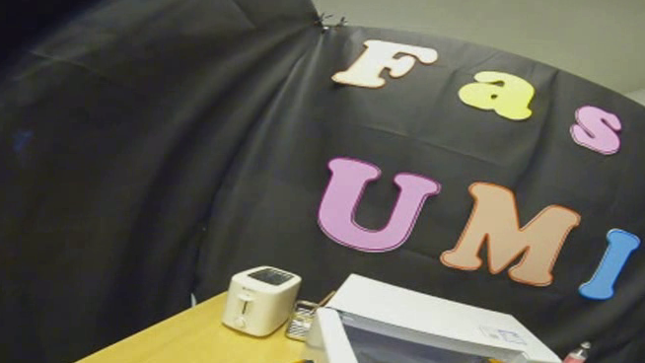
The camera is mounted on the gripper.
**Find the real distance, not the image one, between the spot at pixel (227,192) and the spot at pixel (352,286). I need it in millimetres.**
Estimated: 490 millimetres.

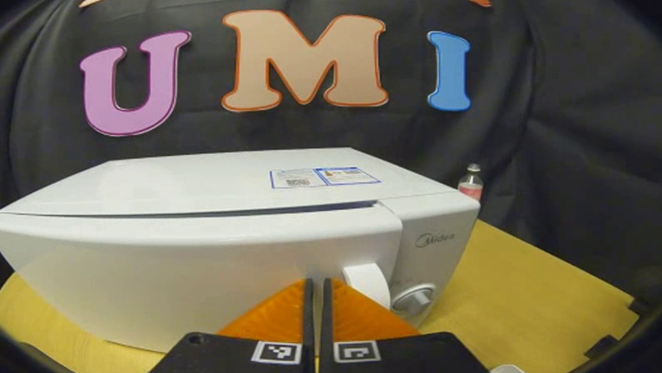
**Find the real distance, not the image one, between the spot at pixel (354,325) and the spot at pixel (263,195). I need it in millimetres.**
Estimated: 115 millimetres.

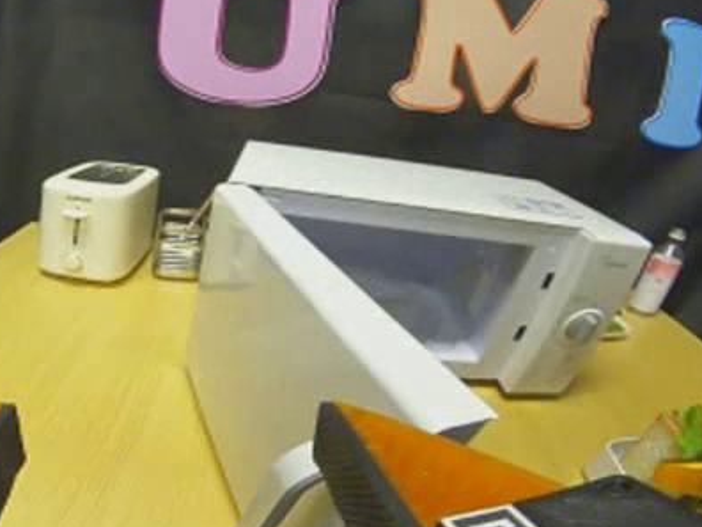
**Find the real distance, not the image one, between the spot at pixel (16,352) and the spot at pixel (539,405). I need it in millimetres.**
Estimated: 595 millimetres.

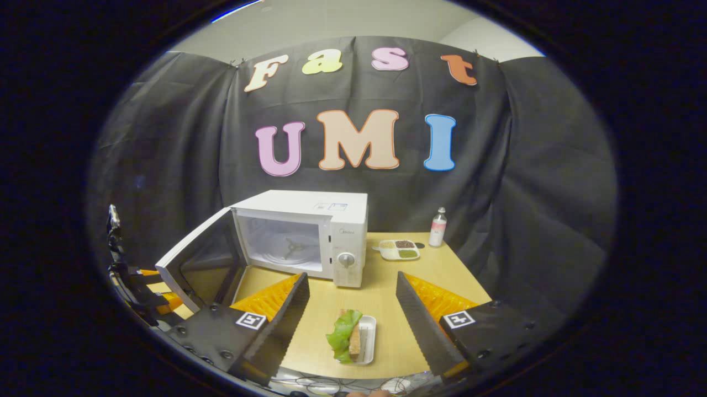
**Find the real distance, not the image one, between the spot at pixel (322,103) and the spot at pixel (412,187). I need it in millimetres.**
Estimated: 646 millimetres.

